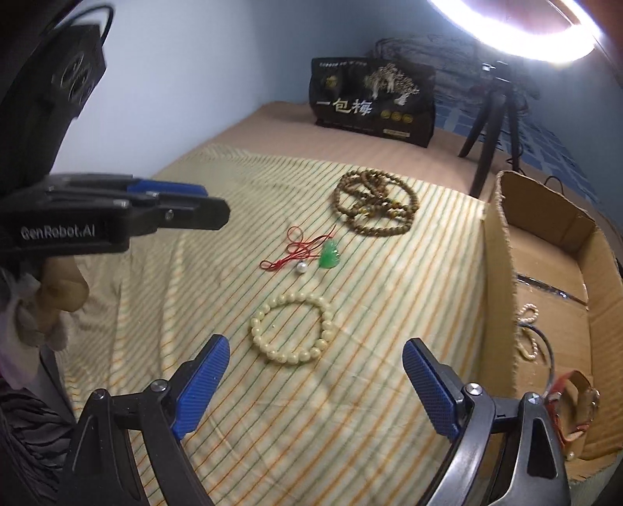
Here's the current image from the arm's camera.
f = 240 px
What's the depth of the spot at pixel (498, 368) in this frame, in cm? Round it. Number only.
10
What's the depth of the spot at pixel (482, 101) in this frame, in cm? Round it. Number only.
62
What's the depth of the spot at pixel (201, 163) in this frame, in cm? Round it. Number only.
37
